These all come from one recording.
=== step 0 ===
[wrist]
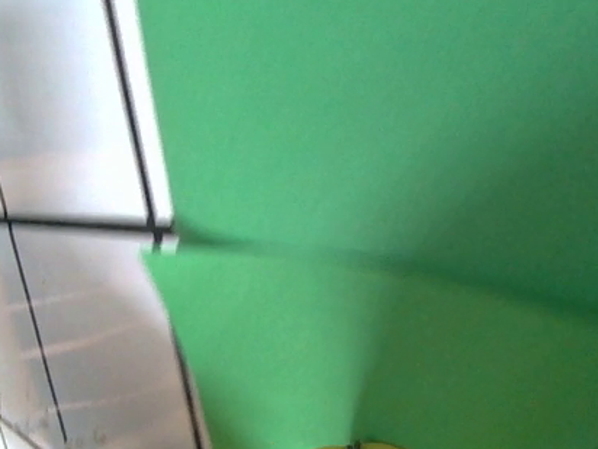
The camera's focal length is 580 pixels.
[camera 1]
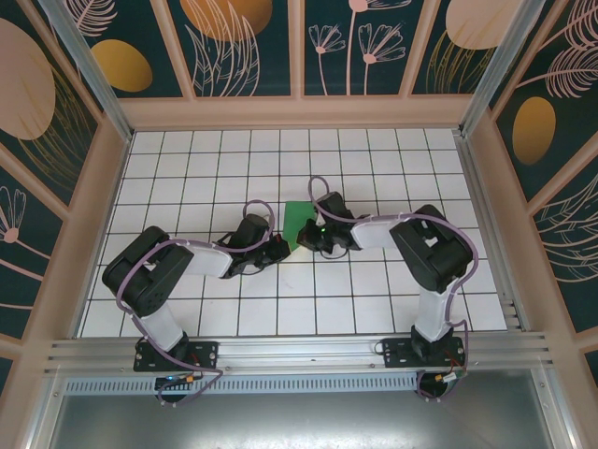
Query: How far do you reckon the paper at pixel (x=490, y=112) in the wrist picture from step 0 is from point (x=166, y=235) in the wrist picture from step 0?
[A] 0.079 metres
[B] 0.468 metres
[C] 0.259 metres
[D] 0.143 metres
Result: [A] 0.079 metres
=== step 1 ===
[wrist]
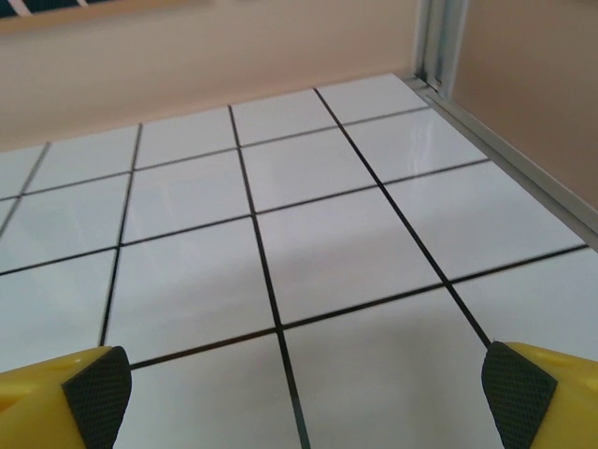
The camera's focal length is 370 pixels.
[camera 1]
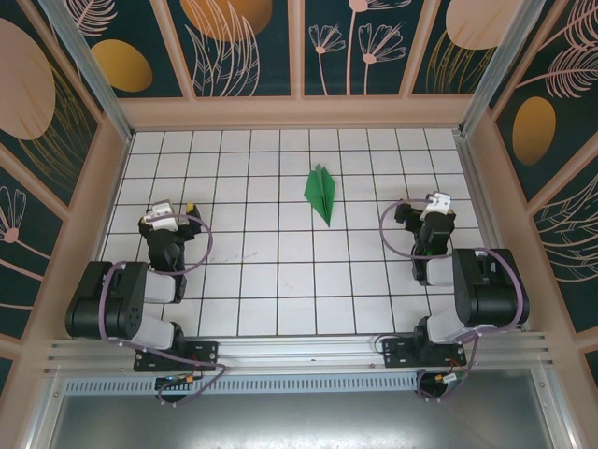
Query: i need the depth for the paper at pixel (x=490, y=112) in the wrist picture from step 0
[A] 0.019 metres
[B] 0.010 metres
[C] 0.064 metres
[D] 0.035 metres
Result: [C] 0.064 metres
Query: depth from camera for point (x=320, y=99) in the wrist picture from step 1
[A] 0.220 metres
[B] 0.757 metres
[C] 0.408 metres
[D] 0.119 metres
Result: [C] 0.408 metres
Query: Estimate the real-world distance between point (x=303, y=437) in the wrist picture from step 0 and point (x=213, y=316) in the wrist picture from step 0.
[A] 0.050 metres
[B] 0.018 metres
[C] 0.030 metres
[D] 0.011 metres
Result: [C] 0.030 metres
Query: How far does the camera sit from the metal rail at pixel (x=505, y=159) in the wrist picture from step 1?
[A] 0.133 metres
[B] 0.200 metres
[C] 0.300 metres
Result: [C] 0.300 metres
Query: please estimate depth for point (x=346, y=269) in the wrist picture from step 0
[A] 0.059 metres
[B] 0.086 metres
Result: [B] 0.086 metres
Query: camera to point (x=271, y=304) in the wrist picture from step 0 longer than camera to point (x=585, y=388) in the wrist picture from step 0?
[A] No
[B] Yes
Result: [B] Yes
